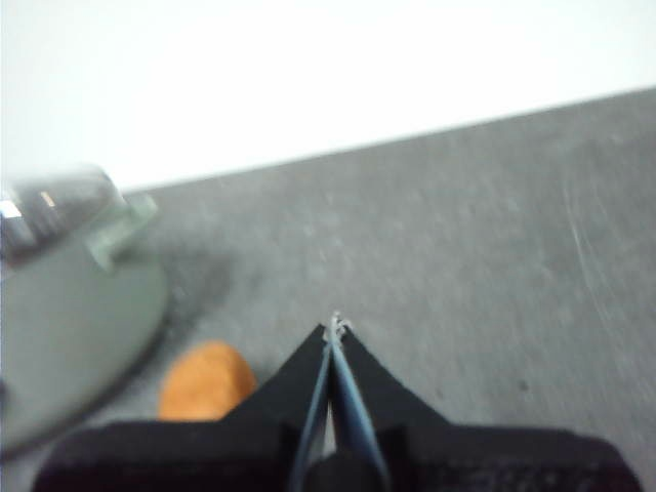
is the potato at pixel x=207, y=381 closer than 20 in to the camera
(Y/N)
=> Y
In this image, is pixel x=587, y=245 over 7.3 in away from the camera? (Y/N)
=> Y
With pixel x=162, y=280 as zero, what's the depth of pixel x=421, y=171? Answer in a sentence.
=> The camera's distance to pixel x=421, y=171 is greater than its distance to pixel x=162, y=280 by 7.9 in.
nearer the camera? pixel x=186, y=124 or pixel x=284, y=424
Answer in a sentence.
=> When pixel x=186, y=124 and pixel x=284, y=424 are compared by distance to the camera, the closer is pixel x=284, y=424.
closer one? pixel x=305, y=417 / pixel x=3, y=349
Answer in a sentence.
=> Between pixel x=305, y=417 and pixel x=3, y=349, the one more in the foreground is pixel x=305, y=417.
